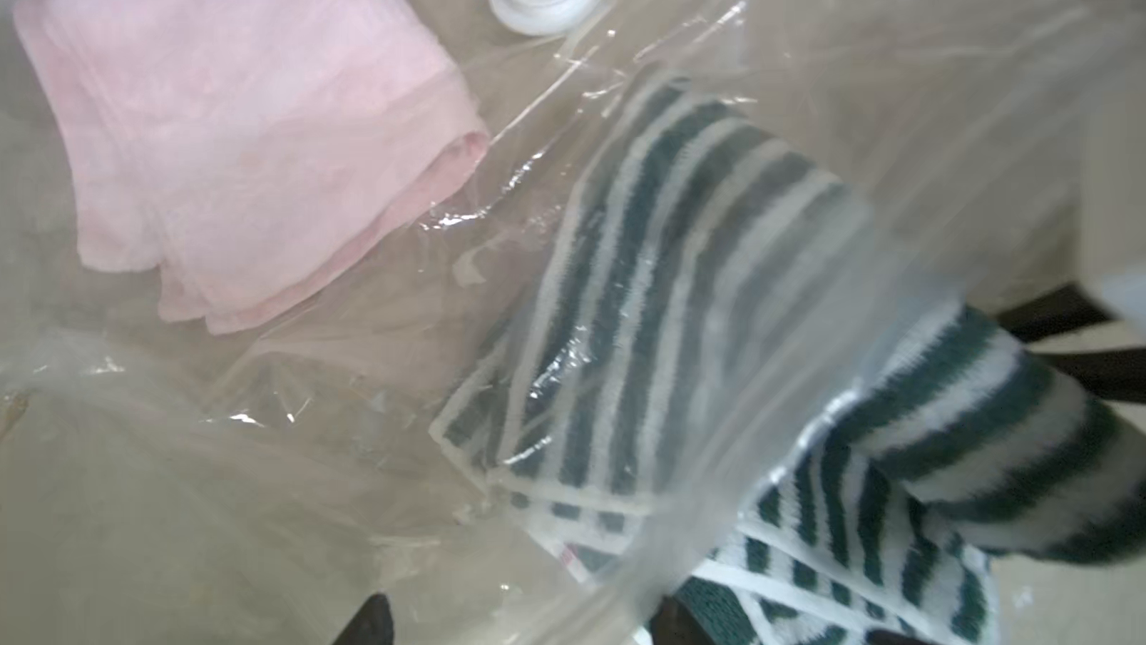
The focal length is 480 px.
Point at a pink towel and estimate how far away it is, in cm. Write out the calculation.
Position in the image: (263, 105)
Opposite edges: (68, 156), (444, 52)
Size in the image = sqrt((444 - 68)^2 + (156 - 52)^2) = 390 px
Physical size: about 17.8 cm
Depth = focal length * physical size / size in the image = 480 * 17.8 / 390 = 21.9 cm
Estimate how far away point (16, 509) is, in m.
0.230
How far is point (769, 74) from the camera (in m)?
0.229
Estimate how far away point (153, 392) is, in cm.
23.2
